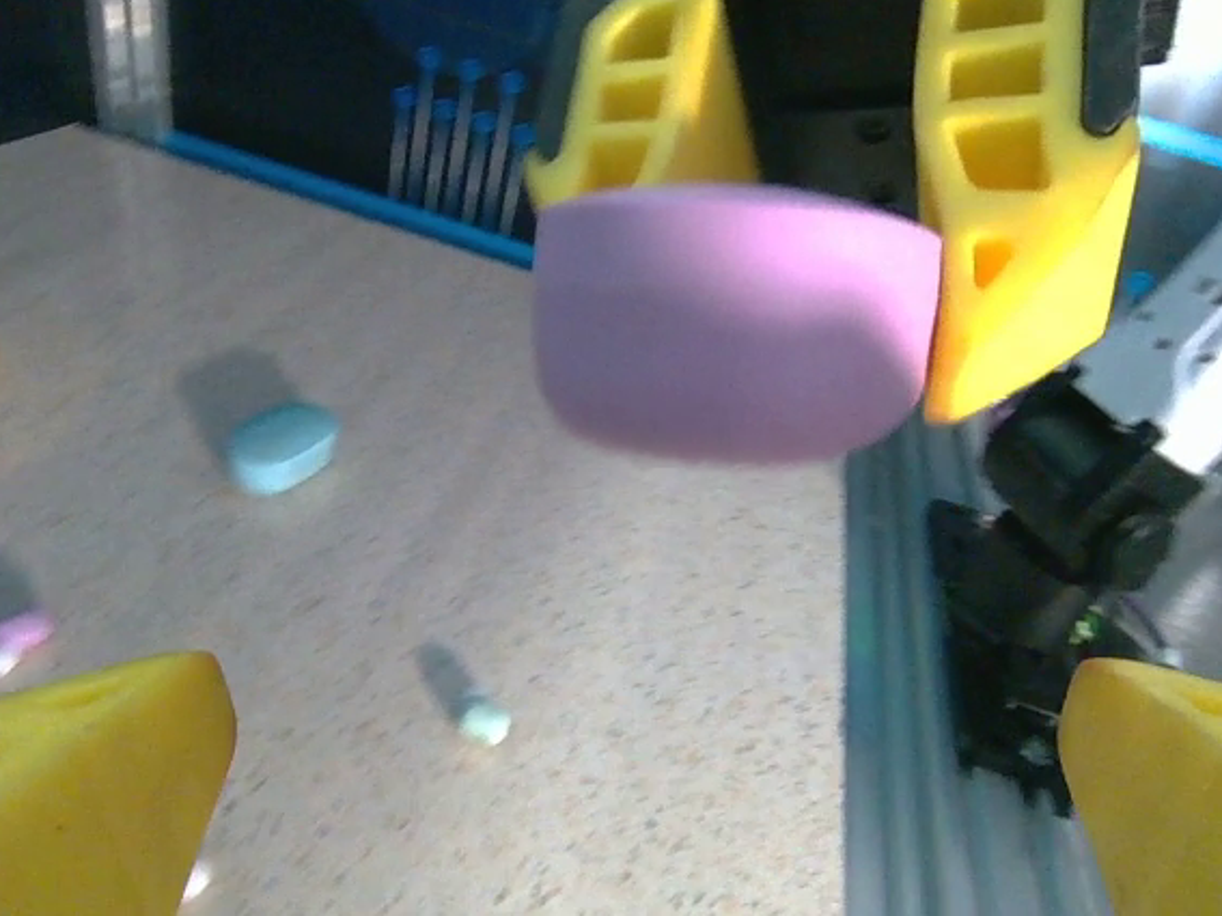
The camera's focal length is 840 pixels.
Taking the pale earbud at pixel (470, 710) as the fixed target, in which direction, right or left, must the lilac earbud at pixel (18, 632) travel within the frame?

Right

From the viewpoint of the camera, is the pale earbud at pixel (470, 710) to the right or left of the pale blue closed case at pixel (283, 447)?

Right

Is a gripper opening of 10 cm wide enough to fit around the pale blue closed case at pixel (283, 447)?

Yes

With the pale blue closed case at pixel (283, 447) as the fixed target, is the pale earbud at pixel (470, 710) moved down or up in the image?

Up

